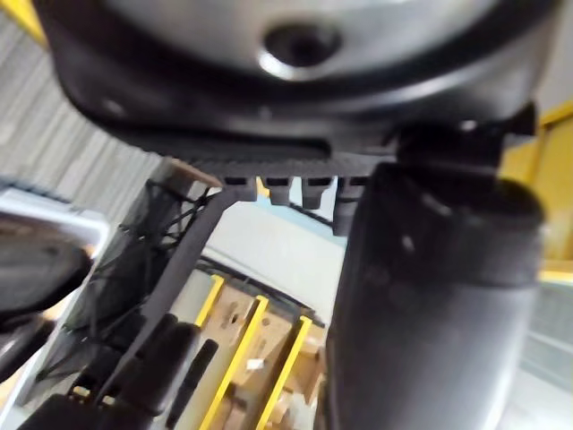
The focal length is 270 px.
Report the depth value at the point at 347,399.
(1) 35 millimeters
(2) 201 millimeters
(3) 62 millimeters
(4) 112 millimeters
3
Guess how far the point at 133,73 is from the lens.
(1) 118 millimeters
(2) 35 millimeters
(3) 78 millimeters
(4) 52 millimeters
4
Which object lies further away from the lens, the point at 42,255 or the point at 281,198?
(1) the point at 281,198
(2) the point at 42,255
2
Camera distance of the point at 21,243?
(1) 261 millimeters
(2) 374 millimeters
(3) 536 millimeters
2
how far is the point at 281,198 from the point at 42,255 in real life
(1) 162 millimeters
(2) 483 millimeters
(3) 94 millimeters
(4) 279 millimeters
2
